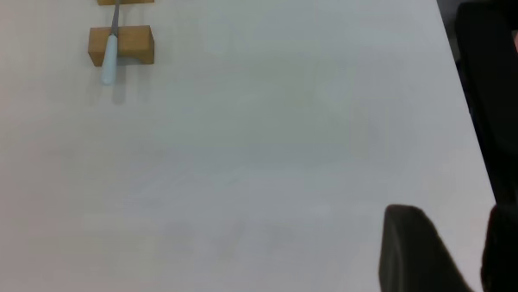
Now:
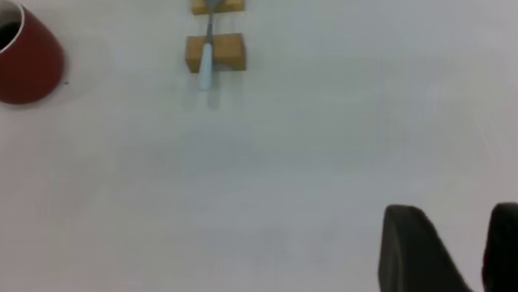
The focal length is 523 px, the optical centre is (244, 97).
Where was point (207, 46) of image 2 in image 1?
[112, 38]
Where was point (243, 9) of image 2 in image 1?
[152, 0]
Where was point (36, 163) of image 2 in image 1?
out of view
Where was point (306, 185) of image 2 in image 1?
[214, 182]
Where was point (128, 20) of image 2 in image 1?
[26, 8]
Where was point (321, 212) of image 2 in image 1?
[228, 209]
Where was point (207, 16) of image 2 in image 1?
[113, 7]
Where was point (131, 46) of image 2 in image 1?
[28, 36]
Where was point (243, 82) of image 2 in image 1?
[151, 76]
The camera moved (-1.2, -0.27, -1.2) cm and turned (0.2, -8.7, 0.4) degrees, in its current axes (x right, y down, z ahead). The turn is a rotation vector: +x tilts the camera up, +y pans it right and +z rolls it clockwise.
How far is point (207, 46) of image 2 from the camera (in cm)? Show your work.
In image 1: (112, 38)
Lens distortion: small
Corrected for the turn = (112, 38) rotated by (-0.2, 8.7, -0.4) degrees = (194, 42)
Shift in x = 194 - 207 = -13 px
Pixels from centre = 194 - 244 = -50 px
Depth = (focal length * move right - pixels from centre * move ahead) / shift = (523 * (-1.2) - (-50) * (-1.2)) / (-13) = (-627.6 - 60) / (-13) = -687.6 / (-13) = 52.9 cm
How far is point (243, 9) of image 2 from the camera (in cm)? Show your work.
In image 1: (152, 0)
Lens distortion: small
Corrected for the turn = (152, 0) rotated by (-0.2, 8.7, -0.4) degrees = (232, 4)
Shift in x = 232 - 243 = -11 px
Pixels from centre = 232 - 244 = -12 px
Depth = (focal length * move right - pixels from centre * move ahead) / shift = (523 * (-1.2) - (-12) * (-1.2)) / (-11) = (-627.6 - 14.4) / (-11) = -642 / (-11) = 58.4 cm
